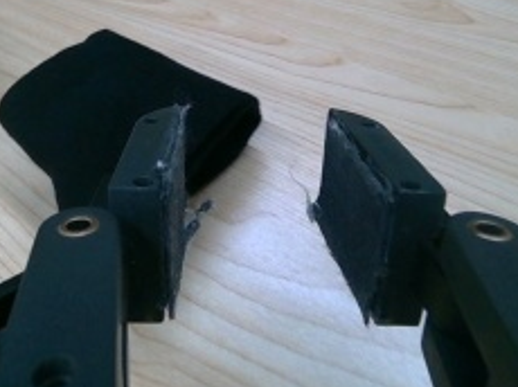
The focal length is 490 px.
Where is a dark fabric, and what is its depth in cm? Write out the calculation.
Location: (70, 106)
Edge pixels: (50, 176), (195, 73)
Size in the image = √((195 - 50)² + (176 - 73)²) = 178 px
Actual size ≈ 7.0 cm
Depth = focal length × actual size / size in the image = 490 × 7.0 / 178 = 19.3 cm
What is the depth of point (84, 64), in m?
0.21
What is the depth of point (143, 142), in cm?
8.4
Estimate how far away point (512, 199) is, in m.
0.19
